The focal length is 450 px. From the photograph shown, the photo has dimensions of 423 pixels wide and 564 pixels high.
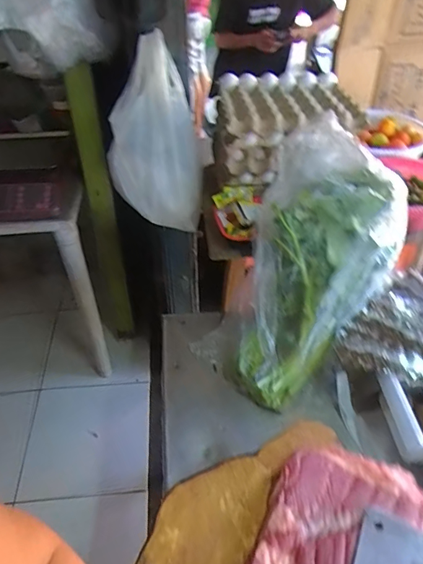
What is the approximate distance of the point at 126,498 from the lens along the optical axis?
132.0cm

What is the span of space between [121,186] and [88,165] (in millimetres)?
223

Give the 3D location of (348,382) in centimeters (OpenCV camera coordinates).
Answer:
(24.3, 17.8, 80.4)

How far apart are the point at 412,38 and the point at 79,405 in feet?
5.019

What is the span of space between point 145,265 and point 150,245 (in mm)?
126

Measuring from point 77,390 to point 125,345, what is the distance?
238mm

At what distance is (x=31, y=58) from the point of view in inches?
39.77

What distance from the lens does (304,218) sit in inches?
32.97

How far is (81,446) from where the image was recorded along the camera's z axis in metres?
1.571

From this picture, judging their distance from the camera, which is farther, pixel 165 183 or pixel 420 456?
pixel 165 183

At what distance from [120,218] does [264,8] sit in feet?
4.396

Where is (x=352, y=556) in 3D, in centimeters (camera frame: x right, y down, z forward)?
(16.6, 32.4, 53.7)

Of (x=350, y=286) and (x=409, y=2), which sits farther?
(x=409, y=2)

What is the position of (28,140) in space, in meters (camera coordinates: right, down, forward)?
(-0.559, -0.431, 1.357)

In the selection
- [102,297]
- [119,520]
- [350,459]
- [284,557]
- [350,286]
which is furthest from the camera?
[102,297]

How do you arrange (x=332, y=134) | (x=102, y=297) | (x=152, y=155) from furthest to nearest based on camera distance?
(x=102, y=297)
(x=152, y=155)
(x=332, y=134)

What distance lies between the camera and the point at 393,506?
1.895 ft

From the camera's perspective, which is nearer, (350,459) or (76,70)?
(350,459)

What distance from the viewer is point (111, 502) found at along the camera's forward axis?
1319 millimetres

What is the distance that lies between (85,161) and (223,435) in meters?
0.829

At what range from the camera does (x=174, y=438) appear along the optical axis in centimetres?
81.3

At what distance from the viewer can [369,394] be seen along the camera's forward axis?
791 mm

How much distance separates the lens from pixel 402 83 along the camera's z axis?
4.072ft
